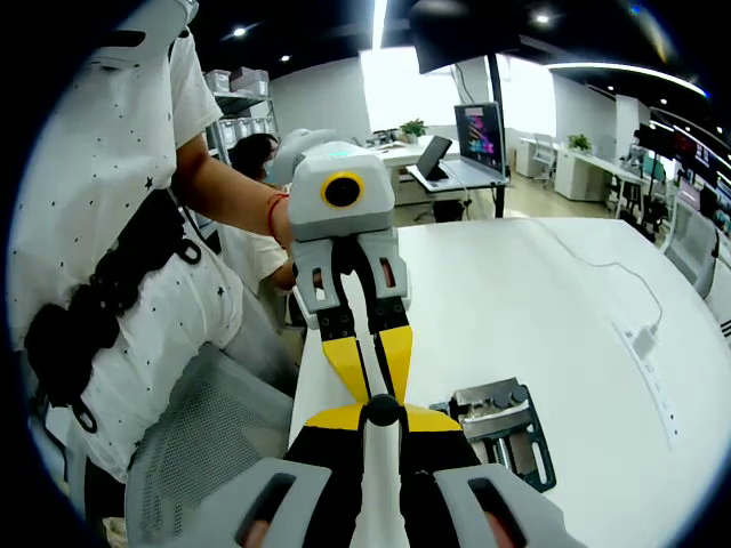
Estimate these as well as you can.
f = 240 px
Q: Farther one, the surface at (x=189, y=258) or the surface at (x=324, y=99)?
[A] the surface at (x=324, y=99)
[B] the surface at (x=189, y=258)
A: [A] the surface at (x=324, y=99)
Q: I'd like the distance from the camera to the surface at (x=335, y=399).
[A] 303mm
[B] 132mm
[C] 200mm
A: [A] 303mm
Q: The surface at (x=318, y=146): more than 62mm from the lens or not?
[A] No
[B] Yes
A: [B] Yes
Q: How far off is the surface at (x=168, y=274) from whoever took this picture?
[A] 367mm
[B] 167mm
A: [B] 167mm
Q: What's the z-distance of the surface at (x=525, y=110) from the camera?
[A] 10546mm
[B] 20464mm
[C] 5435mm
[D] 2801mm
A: [D] 2801mm
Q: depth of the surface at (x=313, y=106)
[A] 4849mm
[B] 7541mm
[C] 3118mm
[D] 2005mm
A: [C] 3118mm
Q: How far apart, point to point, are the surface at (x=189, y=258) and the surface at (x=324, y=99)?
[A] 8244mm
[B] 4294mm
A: [B] 4294mm
